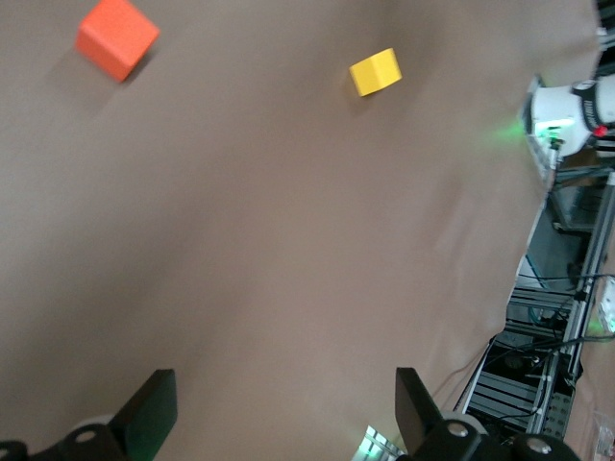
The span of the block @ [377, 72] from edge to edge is 4.8 cm.
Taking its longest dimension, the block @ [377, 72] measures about 7.0 cm.
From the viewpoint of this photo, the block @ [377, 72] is 55.5 cm away.
